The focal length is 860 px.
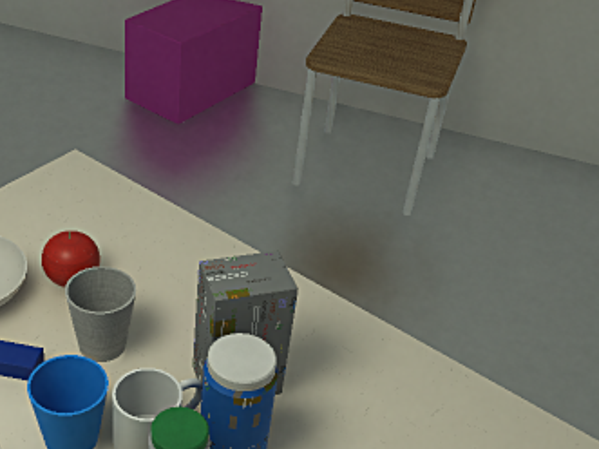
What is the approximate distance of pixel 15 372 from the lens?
38.46 inches

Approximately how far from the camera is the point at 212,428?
0.894 meters

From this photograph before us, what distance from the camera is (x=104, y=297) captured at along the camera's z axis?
3.425 feet

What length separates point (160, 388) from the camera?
93.7cm

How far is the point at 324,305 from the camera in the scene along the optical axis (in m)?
1.159

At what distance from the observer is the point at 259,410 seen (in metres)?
0.875

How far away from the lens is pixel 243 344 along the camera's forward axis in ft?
2.906

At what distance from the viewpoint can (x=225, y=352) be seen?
0.874 meters

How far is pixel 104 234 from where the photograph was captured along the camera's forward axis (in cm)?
122.0
